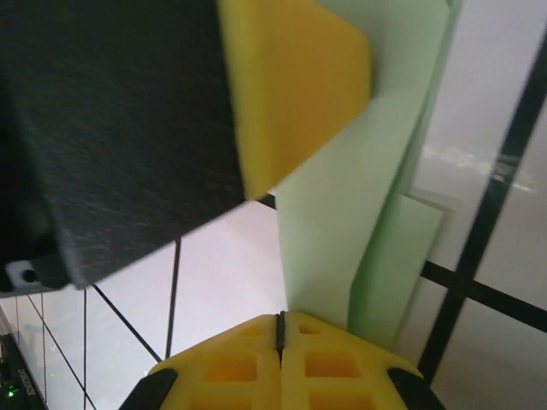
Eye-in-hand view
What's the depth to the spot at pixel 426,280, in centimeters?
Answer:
Around 7 cm.
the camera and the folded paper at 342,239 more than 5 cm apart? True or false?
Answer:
true
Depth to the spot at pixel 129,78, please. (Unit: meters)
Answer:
0.04 m, roughly.
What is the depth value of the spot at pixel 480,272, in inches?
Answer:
The spot at pixel 480,272 sits about 3 in away.
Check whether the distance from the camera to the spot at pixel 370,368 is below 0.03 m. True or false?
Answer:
false
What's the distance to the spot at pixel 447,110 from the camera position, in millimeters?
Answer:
Maybe 68 mm.
